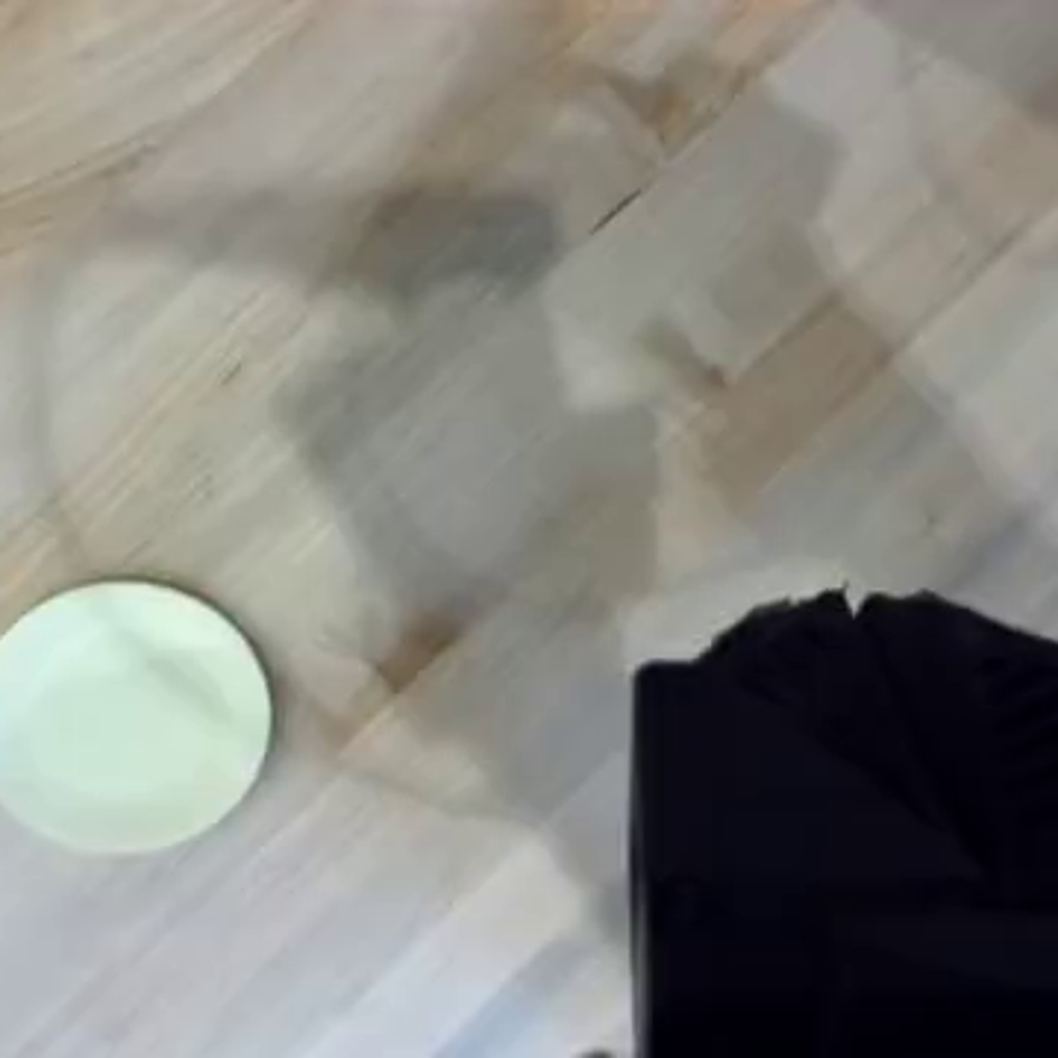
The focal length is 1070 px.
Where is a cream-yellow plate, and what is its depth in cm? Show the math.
Pixel: (124, 692)
Opposite edges: (120, 583), (120, 850)
Span in pixels = 850 - 583 = 267 px
True span ≈ 11.5 cm
Depth = focal length · true span / span in pixels = 1070 · 11.5 / 267 = 46.1 cm
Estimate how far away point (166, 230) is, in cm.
42.5
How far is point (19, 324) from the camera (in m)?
0.418
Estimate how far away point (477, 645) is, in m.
0.477
